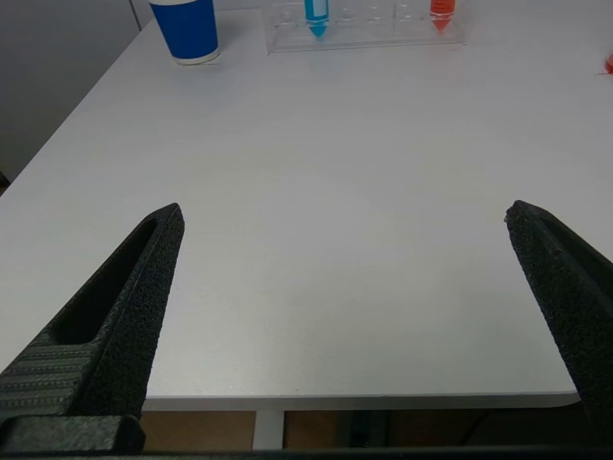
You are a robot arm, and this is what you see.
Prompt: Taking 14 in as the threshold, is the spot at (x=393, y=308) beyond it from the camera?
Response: no

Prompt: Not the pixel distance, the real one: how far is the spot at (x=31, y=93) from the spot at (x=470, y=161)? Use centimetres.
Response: 83.6 cm

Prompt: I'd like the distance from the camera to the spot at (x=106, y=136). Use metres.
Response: 0.417 m

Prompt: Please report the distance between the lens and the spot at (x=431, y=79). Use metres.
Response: 0.437 m

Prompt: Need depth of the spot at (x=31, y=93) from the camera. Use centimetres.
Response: 80.0 cm

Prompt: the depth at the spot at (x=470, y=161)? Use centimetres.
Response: 34.0 cm

